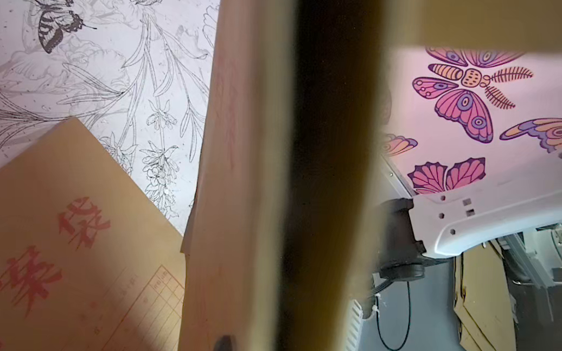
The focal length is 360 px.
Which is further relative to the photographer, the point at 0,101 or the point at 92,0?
the point at 92,0

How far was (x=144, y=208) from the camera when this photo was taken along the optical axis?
356 mm

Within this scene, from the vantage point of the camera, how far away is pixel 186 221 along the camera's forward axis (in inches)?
15.48

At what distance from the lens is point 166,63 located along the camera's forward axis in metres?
0.435

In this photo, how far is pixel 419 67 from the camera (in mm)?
673

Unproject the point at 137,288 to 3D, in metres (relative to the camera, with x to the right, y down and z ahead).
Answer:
(-0.132, 0.096, 0.328)

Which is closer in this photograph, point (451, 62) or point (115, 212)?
point (115, 212)

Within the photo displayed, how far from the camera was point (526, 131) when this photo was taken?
2.234 ft

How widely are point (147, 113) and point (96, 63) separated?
0.071m

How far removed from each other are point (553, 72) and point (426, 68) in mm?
180

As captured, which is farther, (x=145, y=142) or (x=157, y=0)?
(x=157, y=0)

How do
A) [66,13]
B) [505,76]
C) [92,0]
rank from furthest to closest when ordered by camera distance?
[505,76], [92,0], [66,13]

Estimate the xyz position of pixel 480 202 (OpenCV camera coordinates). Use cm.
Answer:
(19.8, 2.4, 39.6)

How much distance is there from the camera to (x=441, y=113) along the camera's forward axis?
711 millimetres

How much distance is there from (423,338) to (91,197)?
1.996ft

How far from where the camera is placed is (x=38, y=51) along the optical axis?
0.320 meters

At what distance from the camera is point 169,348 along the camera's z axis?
13.22 inches

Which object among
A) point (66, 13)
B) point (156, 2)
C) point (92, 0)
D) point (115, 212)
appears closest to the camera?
point (115, 212)

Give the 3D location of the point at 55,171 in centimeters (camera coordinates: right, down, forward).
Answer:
(-19.8, -0.4, 30.1)

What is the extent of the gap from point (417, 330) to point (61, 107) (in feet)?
2.116

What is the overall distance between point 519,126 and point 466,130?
79mm

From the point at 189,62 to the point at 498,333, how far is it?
0.892 meters

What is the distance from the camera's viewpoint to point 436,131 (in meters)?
0.736
